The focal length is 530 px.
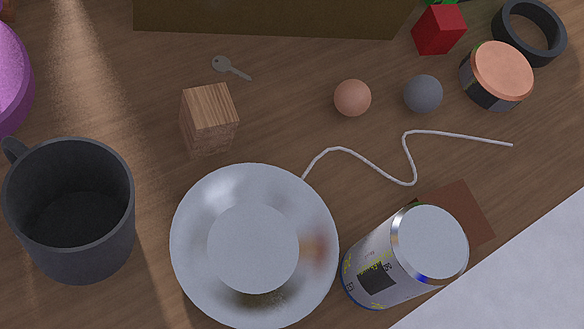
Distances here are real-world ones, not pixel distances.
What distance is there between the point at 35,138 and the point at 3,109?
4.1 centimetres

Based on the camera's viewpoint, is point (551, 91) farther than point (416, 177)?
Yes

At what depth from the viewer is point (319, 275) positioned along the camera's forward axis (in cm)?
47.7

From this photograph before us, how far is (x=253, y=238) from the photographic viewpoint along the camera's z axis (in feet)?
1.599

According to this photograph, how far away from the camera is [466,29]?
1.995 ft

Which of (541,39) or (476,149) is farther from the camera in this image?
(541,39)

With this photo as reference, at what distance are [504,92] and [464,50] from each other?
89 mm

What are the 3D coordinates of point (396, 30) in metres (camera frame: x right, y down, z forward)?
(0.123, -0.157, 0.621)

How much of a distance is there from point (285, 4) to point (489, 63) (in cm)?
25.1

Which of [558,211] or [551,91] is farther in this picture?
[558,211]

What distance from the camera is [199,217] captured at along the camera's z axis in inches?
18.69

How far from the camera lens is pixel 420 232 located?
0.400 m

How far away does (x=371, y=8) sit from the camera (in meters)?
0.576

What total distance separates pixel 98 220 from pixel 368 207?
25.8 cm

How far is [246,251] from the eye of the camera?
0.481m

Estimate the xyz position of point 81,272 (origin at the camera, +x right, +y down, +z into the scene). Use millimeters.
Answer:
(-158, 81, 397)

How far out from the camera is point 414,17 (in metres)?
0.664
